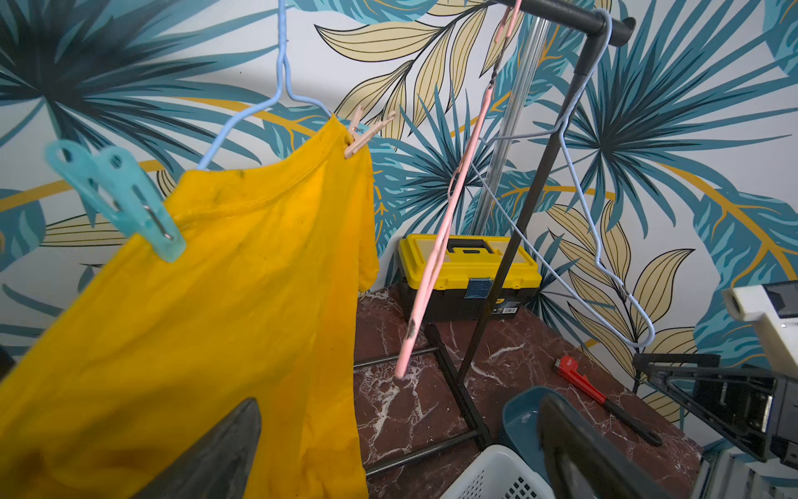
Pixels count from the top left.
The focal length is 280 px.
Operator: If this image is rotated 90 degrees counterclockwise, would the teal plastic spring clothespin end up above or below the gripper? Return JSON.
Robot: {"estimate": "below"}
Operator: If the gripper slid straight sideways into the teal plastic spring clothespin, which side of the teal plastic spring clothespin, as the camera sees it, would take the hit, right or left? Return JSON.
Robot: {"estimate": "right"}
Operator: Nudging the golden yellow cloth t-shirt at (178, 338) so it sits nearer the image's vertical centre line means moving it which way, left or right? Return JSON.
Robot: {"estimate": "right"}
Operator: Imagine arms parked at each side of the frame. Which arm, right or left, would need to stretch more to reach the golden yellow cloth t-shirt at (178, 338)? Return JSON.
Robot: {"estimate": "right"}
